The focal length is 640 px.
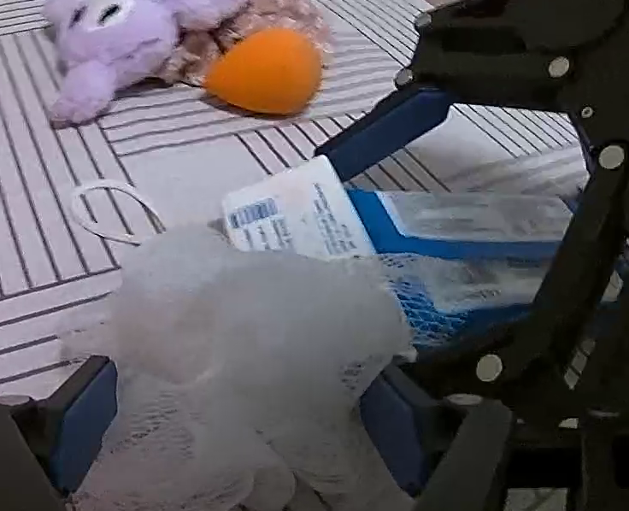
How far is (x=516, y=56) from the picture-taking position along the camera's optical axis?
0.19 m

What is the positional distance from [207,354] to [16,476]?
0.07 metres

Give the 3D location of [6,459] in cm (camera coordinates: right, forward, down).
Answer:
(-4.3, 8.0, 3.0)

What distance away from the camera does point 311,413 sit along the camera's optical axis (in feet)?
0.45

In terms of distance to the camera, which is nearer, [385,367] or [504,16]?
[385,367]

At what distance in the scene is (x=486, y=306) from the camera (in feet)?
0.64

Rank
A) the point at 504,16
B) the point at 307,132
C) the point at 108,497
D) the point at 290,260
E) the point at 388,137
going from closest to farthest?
1. the point at 108,497
2. the point at 290,260
3. the point at 504,16
4. the point at 388,137
5. the point at 307,132

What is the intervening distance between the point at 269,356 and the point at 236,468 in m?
0.03

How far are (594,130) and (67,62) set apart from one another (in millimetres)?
224

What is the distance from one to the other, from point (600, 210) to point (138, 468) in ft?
0.41

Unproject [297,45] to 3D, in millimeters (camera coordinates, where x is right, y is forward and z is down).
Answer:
(-6, 277, -94)

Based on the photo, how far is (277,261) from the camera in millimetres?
153

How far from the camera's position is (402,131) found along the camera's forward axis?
0.716 feet

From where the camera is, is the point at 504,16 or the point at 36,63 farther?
the point at 36,63

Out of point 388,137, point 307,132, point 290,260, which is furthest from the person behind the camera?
point 307,132

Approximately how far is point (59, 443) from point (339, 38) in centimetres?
31.8

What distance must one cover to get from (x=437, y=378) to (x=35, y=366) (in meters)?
0.12

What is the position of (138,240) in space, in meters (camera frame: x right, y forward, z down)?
(-0.061, 0.218, -0.005)

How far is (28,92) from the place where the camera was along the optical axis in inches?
10.77

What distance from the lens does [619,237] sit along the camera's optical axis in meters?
0.15

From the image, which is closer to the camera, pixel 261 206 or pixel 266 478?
pixel 266 478

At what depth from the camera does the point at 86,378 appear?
124mm

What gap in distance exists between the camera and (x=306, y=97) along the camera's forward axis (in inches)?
11.17
